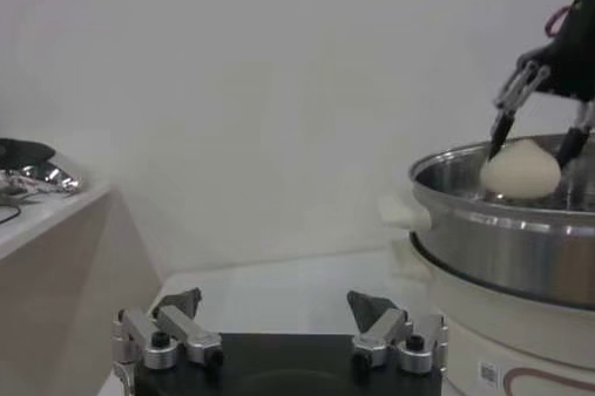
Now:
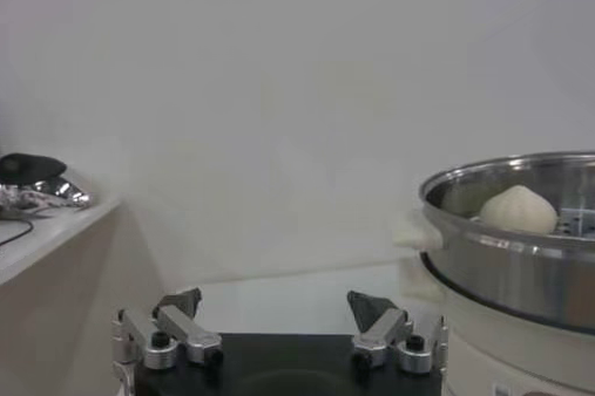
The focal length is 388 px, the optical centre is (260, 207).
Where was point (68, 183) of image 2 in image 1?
[58, 168]
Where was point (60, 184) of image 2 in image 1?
[49, 170]
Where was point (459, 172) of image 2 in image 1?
[449, 155]
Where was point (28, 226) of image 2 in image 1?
[16, 211]
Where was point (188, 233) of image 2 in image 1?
[179, 220]
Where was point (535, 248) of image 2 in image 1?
[523, 224]
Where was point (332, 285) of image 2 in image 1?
[324, 270]
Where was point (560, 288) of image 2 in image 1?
[547, 263]
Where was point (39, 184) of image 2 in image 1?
[27, 169]
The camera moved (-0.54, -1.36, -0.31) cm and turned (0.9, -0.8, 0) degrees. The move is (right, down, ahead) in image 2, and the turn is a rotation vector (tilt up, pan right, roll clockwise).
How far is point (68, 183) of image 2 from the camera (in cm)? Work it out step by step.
In image 1: (58, 168)
Lens distortion: small
Corrected for the turn = (58, 168) rotated by (-0.9, 0.8, 0) degrees = (65, 174)
Shift in y = 174 - 183 = -9 px, too small to triangulate
Estimated depth ~ 65.8 cm
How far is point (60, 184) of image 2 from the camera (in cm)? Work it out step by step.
In image 1: (49, 170)
Lens distortion: small
Corrected for the turn = (49, 170) rotated by (-0.9, 0.8, 0) degrees = (56, 176)
Shift in y = 176 - 184 = -8 px, too small to triangulate
Estimated depth ~ 65.1 cm
